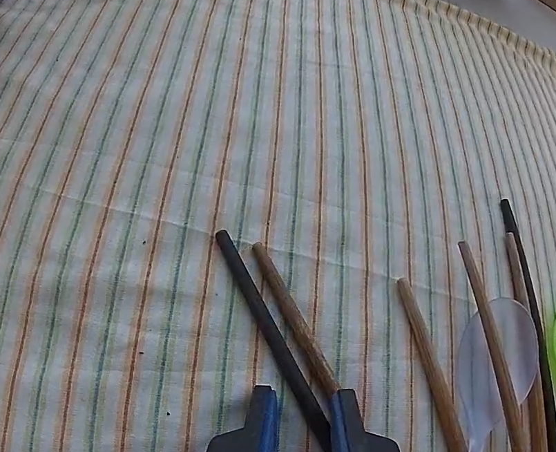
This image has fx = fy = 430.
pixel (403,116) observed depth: 7.6 in.
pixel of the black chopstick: (264,327)
